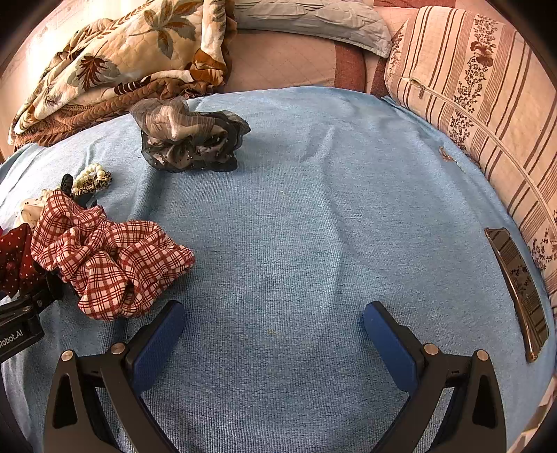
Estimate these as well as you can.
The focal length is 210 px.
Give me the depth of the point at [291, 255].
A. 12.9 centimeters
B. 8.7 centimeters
A

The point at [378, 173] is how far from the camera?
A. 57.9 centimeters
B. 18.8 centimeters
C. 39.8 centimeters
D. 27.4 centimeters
B

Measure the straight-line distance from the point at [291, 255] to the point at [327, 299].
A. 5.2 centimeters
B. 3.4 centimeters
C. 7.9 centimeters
B

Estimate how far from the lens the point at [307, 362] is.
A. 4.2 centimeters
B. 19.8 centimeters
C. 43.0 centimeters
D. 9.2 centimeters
D

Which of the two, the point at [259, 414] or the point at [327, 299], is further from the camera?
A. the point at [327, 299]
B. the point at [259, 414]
A

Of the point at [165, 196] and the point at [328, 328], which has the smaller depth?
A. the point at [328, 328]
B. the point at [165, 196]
A

